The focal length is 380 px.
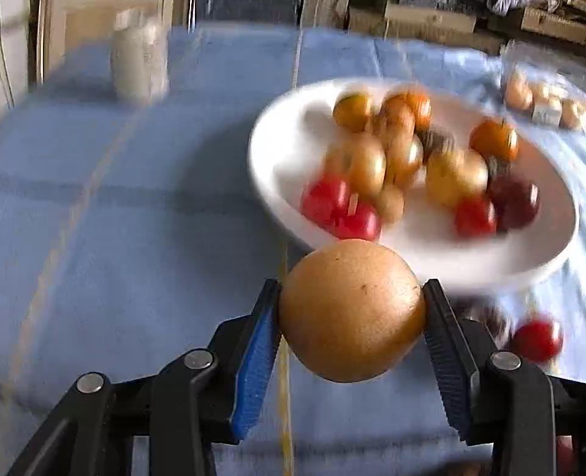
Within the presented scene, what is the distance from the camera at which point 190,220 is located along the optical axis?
0.254m

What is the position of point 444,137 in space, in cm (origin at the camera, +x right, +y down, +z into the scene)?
(12.7, -8.4, 29.1)

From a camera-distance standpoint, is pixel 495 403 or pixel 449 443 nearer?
pixel 495 403

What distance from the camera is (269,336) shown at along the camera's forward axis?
106 mm

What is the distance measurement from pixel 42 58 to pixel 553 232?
62.79 inches

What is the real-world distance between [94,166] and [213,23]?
3.763 ft

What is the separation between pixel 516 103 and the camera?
0.408 m

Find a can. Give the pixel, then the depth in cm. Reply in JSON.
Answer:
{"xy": [138, 61], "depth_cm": 32.9}

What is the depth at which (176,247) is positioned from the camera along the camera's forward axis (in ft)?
0.778

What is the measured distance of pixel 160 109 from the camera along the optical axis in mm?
356

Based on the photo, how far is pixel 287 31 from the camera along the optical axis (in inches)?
21.42

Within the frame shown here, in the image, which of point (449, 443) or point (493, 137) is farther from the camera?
point (493, 137)

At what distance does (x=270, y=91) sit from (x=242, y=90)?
3.2 cm

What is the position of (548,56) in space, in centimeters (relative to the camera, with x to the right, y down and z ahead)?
(37.2, -26.4, 41.3)

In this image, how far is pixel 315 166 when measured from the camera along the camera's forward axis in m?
0.288

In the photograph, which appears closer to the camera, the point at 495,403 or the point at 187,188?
the point at 495,403

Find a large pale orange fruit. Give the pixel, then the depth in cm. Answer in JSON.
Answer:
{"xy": [352, 309], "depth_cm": 10.0}

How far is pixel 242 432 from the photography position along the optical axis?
0.245 ft

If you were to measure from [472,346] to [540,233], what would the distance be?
200mm

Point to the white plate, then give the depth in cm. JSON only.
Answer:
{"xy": [285, 144], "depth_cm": 29.3}
